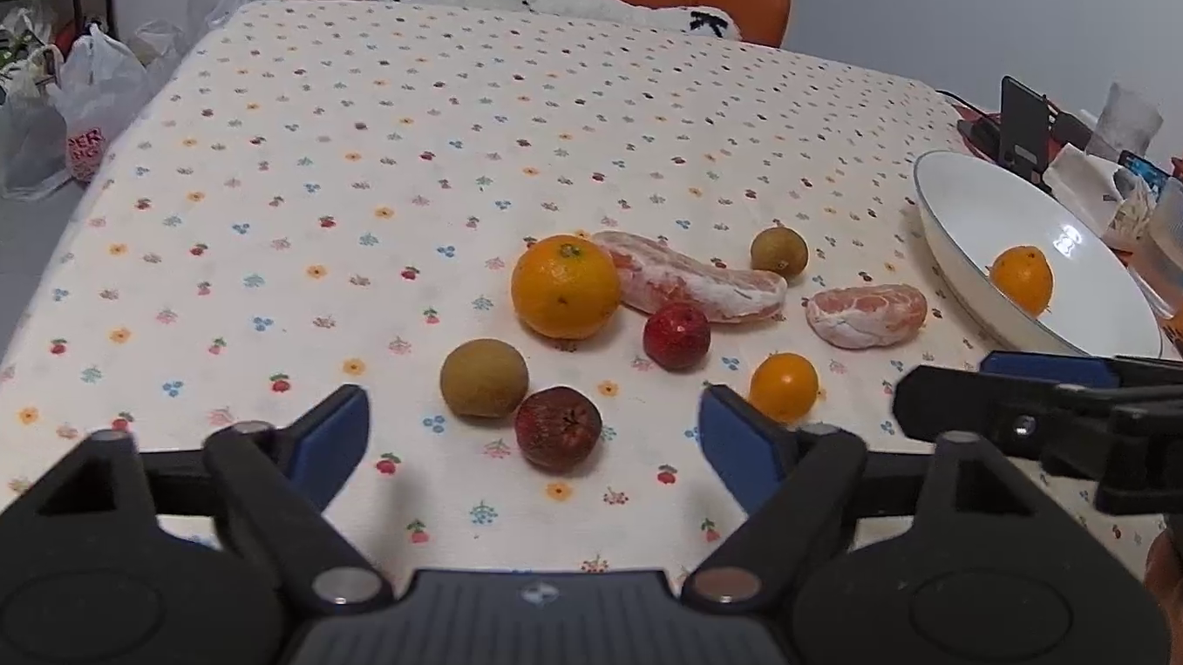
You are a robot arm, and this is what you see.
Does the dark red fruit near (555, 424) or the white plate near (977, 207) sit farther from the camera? Farther: the white plate
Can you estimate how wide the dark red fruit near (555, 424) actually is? Close to 2.5 centimeters.
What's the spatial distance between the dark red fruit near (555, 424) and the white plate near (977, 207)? I get 35.6 centimeters.
